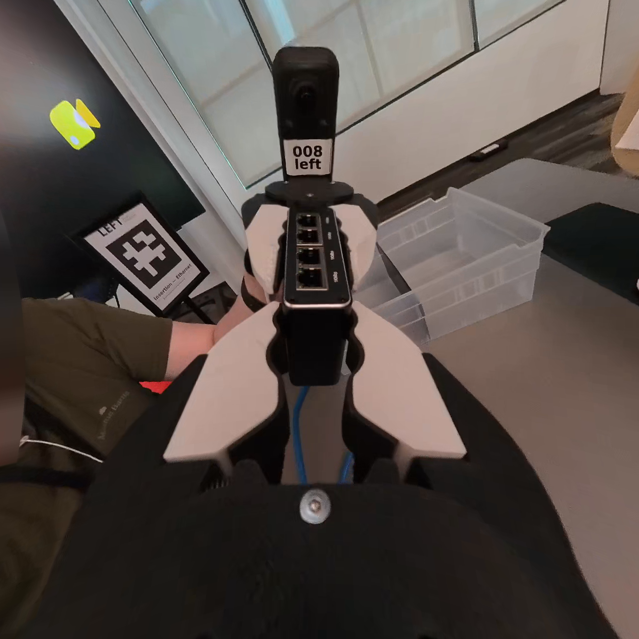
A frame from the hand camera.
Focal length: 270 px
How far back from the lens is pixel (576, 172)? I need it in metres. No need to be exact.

0.48 metres

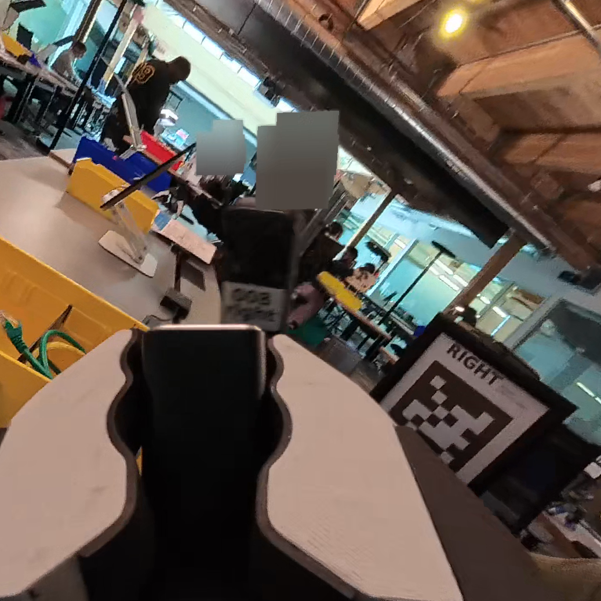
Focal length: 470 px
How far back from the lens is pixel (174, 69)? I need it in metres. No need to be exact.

3.77 metres

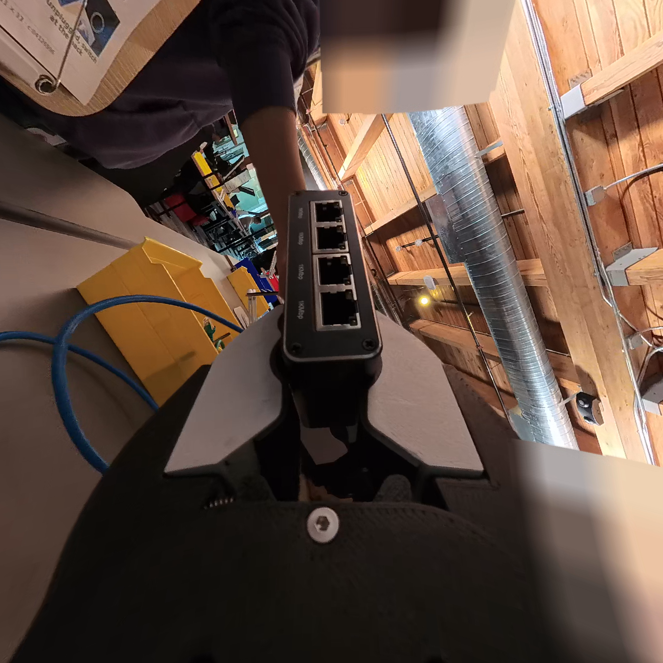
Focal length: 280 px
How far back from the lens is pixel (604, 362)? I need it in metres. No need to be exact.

2.34 metres

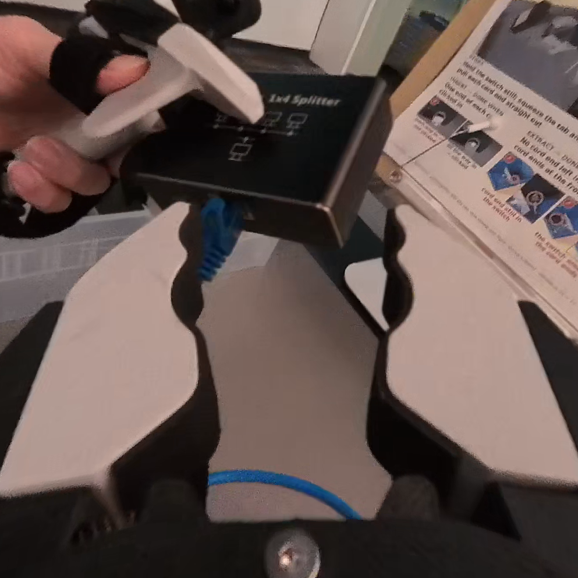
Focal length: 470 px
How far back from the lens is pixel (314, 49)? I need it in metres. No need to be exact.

3.43 metres

